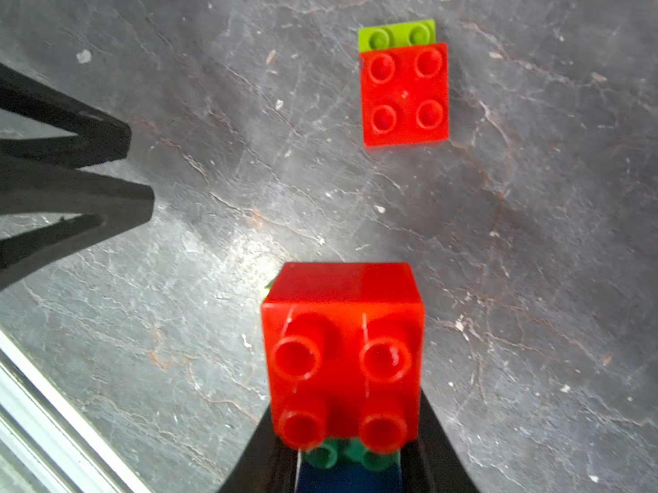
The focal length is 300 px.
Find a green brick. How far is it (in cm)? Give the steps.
Position in the image: (409, 33)
Edge pixels: (358, 40), (435, 30)
Apparent span = √((435 - 358)² + (40 - 30)²) = 78 px
True span ≈ 3.2 cm
Depth = focal length × true span / apparent span = 300 × 3.2 / 78 = 12.3 cm
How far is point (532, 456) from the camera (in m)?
0.165
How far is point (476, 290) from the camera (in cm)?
15.5
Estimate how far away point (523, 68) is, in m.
0.139
